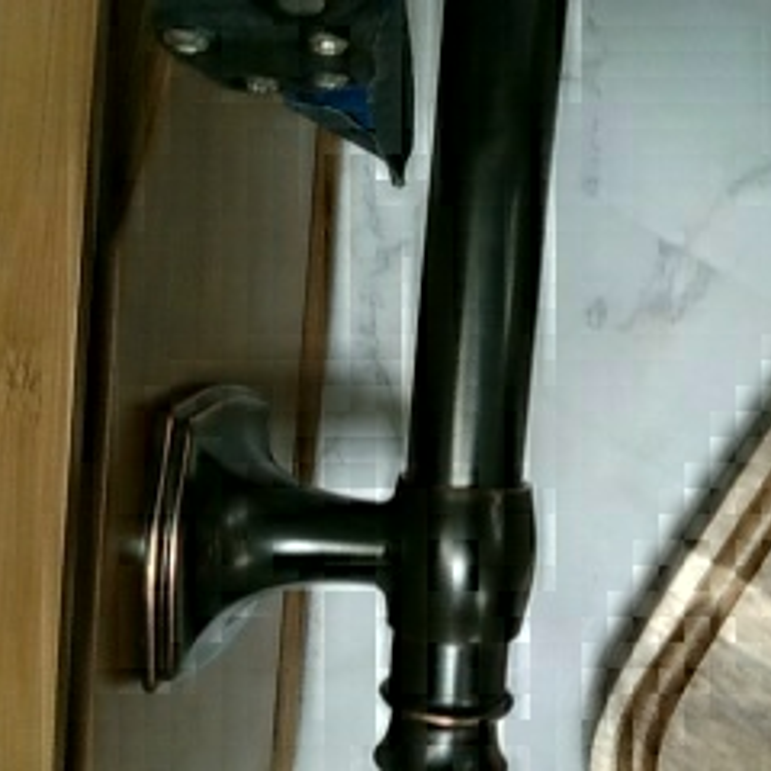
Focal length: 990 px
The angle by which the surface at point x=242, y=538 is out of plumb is 46°.
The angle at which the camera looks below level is 78°.
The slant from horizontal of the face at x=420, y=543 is 20°.
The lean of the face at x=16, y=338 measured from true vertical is 88°.
